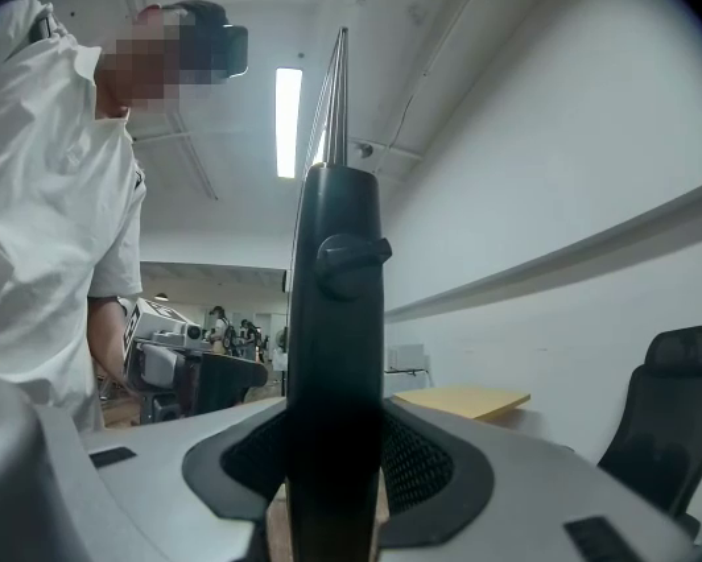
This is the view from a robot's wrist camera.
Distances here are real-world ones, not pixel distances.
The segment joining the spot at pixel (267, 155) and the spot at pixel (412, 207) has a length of 2.09 metres.
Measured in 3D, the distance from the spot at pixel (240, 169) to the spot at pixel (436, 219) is 2.81 metres.
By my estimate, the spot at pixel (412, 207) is 2.46 metres from the camera.
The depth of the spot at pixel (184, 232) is 2.89 metres.
